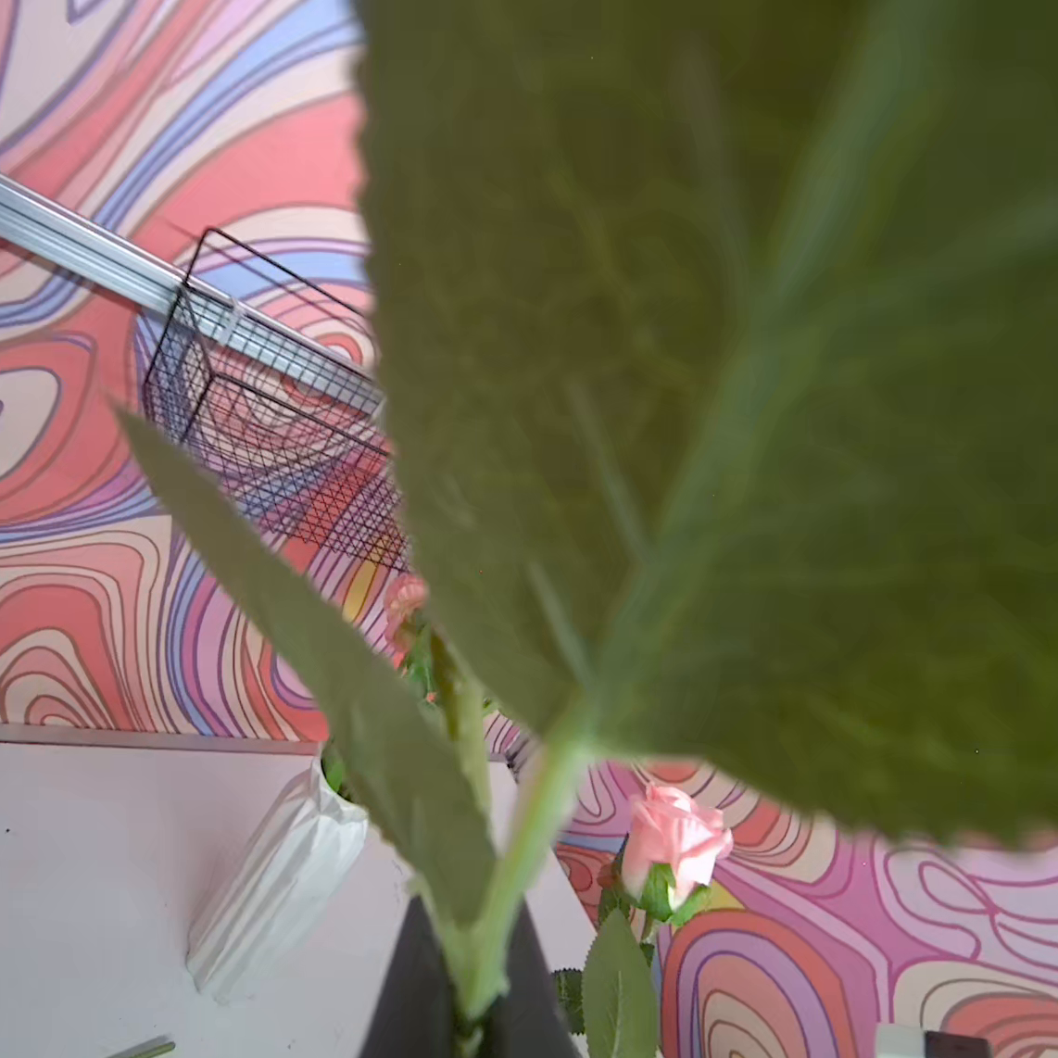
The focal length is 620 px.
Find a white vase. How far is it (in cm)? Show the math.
Location: (264, 909)
Endpoints: (240, 863), (320, 917)
Size in pixels = √((320 − 240)² + (917 − 863)²) = 97 px
True size ≈ 7.7 cm
Distance = focal length × true size ÷ size in pixels = 620 × 7.7 ÷ 97 = 49.2 cm
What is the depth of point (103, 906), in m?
0.54
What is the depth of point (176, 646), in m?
0.69
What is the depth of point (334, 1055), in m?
0.56
